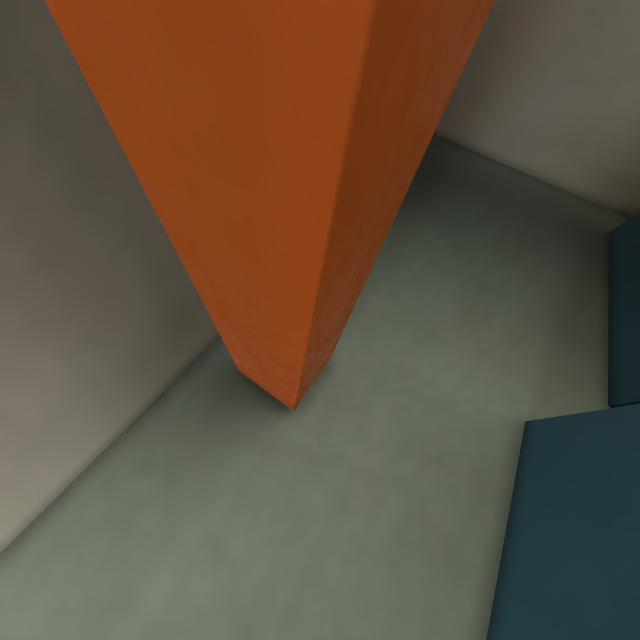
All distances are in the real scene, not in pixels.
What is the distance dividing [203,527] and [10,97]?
66.4 cm

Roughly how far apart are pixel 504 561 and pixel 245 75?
844 mm

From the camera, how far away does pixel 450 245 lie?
1.005 meters

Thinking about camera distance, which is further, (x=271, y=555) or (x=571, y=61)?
(x=571, y=61)

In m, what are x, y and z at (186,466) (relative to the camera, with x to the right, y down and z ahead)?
(-0.292, 0.320, 0.541)

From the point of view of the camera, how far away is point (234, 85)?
0.329 feet

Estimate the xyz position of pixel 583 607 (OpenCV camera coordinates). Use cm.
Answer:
(40.1, 43.7, 37.6)

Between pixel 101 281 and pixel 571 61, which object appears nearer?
pixel 101 281

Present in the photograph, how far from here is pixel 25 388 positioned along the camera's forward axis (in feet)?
1.074

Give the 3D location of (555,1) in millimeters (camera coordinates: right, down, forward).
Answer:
(927, -1254, 975)

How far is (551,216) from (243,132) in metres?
1.641

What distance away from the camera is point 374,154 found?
123 mm

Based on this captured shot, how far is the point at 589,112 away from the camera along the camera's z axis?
1116mm

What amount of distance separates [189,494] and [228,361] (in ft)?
0.965

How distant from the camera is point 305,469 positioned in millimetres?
566

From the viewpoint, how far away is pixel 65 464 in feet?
1.516

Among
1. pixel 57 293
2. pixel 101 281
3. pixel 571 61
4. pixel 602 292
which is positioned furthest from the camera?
pixel 571 61

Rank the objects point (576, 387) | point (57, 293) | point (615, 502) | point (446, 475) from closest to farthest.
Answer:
point (57, 293) → point (615, 502) → point (446, 475) → point (576, 387)

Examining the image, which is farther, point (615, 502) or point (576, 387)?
point (576, 387)

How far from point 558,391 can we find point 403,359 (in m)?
0.479

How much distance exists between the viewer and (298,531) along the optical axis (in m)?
0.511

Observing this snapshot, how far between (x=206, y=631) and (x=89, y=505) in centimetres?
31.8

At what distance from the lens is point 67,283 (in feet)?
0.992
